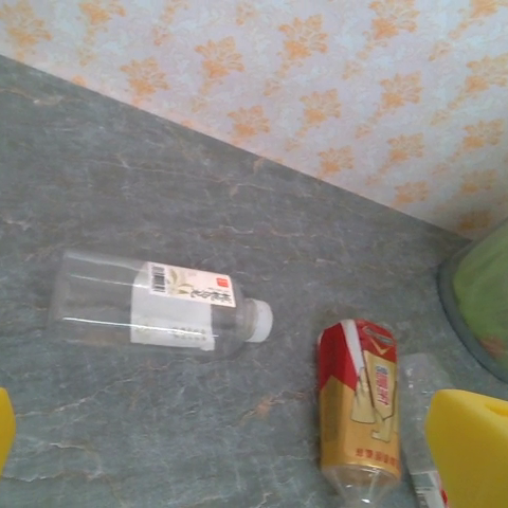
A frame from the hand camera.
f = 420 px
Input: Operator check: the gold-and-red labelled bottle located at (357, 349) left or right of TCP?
A. right
B. left
Output: A
Input: To grab the white bottle cap, do I steer left or right?
A. right
B. left
Output: A
Input: Teleop check — nudging the hand 20 inches forward, would it still be short of the white bottle cap?
A. No
B. Yes
Output: A
Input: What is the projected distance from the fingertips to the gold-and-red labelled bottle along the approach direction?
A. 10 inches
B. 5 inches
Output: A
